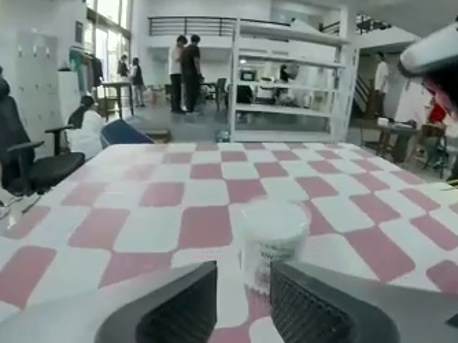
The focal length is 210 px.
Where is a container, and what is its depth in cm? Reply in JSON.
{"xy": [272, 242], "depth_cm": 14.5}
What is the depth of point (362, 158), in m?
0.56
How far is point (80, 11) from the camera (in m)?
2.87
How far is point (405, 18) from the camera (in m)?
3.18
